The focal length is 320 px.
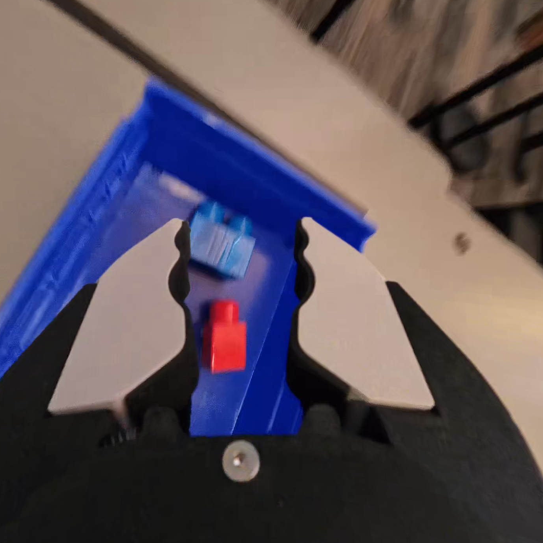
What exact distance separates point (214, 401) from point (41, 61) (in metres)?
0.346

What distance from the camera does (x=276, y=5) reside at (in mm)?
1247

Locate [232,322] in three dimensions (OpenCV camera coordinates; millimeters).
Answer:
(-37, 44, 287)

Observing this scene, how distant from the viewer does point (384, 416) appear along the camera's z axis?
0.066 meters

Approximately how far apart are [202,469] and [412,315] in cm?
6.3

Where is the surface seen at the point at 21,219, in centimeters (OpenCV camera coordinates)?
(-20.5, -4.3, 23.8)

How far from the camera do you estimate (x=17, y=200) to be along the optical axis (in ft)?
0.779

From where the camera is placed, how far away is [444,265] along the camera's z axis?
0.512 m

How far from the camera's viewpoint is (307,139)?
378 mm

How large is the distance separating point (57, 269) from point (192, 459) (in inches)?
7.51

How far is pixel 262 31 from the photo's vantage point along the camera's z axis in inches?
14.05

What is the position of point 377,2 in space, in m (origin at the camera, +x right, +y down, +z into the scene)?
(0.537, -1.379, 1.534)

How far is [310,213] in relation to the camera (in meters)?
0.286

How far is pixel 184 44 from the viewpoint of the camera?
12.19 inches

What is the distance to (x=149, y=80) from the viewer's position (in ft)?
0.955

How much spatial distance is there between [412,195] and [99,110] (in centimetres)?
40.7
